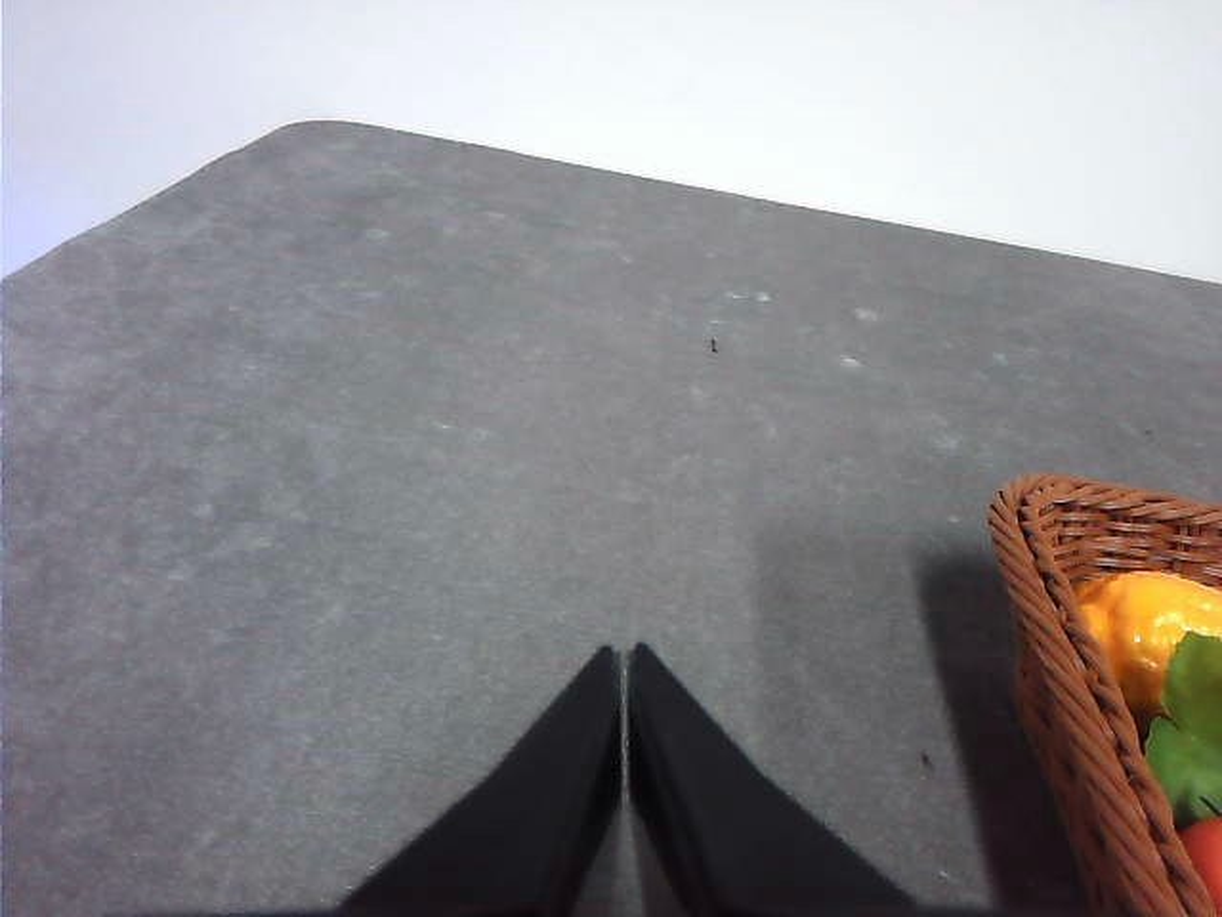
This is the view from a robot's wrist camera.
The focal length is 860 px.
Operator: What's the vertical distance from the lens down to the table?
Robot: About 0.21 meters.
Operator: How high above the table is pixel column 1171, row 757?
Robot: About 0.05 meters.
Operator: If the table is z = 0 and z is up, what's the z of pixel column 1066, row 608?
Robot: About 0.07 meters.
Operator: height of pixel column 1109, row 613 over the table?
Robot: About 0.05 meters.
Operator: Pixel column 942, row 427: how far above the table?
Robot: About 0.00 meters.
